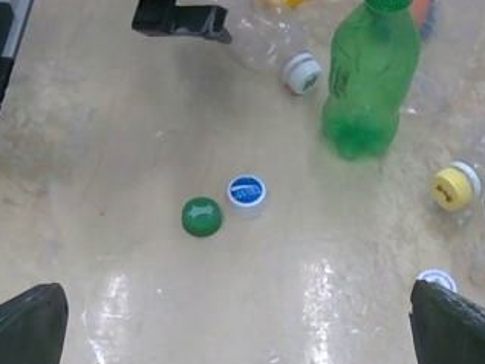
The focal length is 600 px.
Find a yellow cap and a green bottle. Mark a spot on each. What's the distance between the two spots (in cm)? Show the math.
Yellow cap: pixel (452, 188), depth ≈ 42.4 cm
Green bottle: pixel (377, 40), depth ≈ 39.2 cm
Offset in the image plane ≈ 11.2 cm
Depth offset = 42.4 - 39.2 = 3.2 cm
Distance = √(offset in the image plane² + depth offset²) = √(11.2² + 3.2²) = 11.6 cm
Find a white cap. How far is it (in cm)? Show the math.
Position in the image: (302, 74)
Edges: (287, 86), (317, 62)
Size in pixels = √((317 - 287)² + (86 - 62)²) = 38 px
Actual size ≈ 3.2 cm
Depth = focal length · actual size / size in pixels = 600 · 3.2 / 38 = 50.5 cm
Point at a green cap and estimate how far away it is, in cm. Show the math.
Position in the image: (201, 214)
Edges: (182, 217), (222, 217)
Size in pixels = 222 - 182 = 40 px
Actual size ≈ 2.9 cm
Depth = focal length · actual size / size in pixels = 600 · 2.9 / 40 = 43.5 cm
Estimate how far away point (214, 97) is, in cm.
52.8
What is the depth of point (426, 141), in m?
0.499
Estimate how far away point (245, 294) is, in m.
0.427
